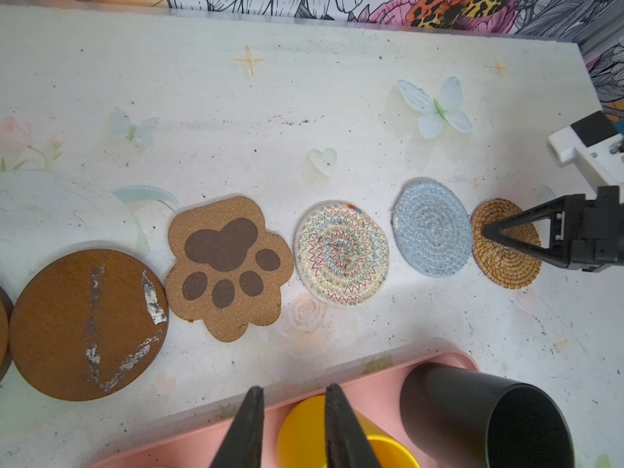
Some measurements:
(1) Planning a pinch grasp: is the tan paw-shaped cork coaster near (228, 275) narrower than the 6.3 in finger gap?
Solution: yes
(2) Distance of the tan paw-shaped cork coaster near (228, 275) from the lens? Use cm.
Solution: approximately 26.3 cm
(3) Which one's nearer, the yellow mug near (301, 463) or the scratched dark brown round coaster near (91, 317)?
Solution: the yellow mug
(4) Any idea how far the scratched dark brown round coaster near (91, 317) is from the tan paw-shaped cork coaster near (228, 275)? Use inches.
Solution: approximately 4.3 in
